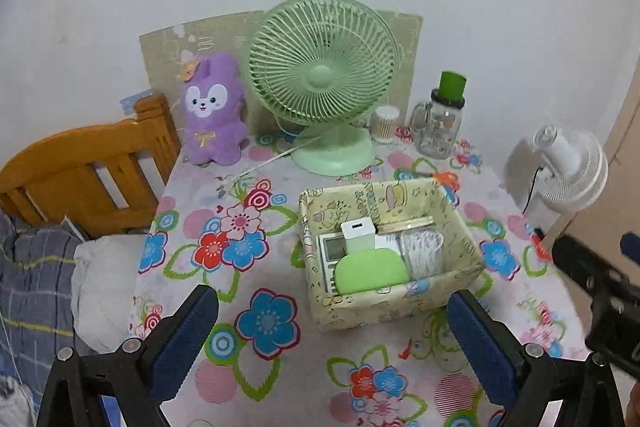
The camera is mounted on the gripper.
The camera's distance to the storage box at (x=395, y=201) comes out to 0.383 metres.
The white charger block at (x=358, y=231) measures 0.040 metres across.
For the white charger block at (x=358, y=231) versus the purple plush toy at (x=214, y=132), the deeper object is the purple plush toy.
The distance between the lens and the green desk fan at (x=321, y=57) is 0.315 metres.
